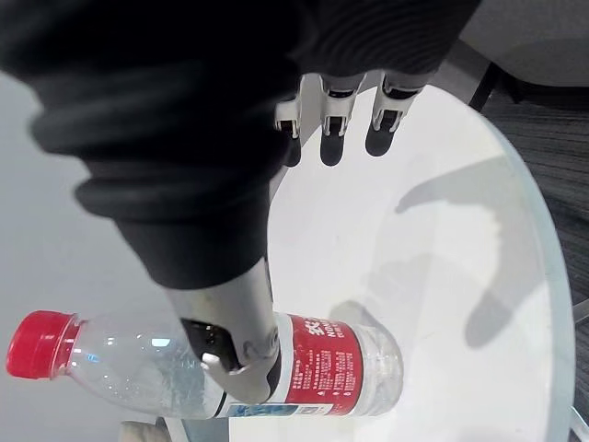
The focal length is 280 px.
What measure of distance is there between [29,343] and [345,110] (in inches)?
7.44

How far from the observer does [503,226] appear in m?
0.145

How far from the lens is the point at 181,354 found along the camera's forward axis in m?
0.143

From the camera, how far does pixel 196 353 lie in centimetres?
7.2

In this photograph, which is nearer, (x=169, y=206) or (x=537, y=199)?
(x=169, y=206)

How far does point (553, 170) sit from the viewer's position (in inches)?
25.43

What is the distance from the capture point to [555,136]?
658 millimetres

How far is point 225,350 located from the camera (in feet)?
0.228

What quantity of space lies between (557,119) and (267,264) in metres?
0.920

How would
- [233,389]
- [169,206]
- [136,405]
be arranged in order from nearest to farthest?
1. [169,206]
2. [233,389]
3. [136,405]

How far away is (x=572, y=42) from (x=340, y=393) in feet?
1.927

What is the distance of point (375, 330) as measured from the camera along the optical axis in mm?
203

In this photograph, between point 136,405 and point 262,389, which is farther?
point 136,405

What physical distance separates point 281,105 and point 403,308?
150mm

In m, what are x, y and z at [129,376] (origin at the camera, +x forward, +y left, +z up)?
(0.137, 0.079, -0.073)

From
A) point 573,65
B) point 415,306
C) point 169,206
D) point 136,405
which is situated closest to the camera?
point 169,206

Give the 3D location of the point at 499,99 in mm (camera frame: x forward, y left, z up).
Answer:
(788, -597, 364)

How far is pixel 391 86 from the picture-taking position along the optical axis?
0.105 metres

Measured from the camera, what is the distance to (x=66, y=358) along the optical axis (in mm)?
136

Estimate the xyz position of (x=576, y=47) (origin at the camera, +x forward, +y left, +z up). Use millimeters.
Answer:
(404, -433, 272)

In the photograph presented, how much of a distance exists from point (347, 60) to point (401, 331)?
17.3 centimetres

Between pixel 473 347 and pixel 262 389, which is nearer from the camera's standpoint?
pixel 262 389
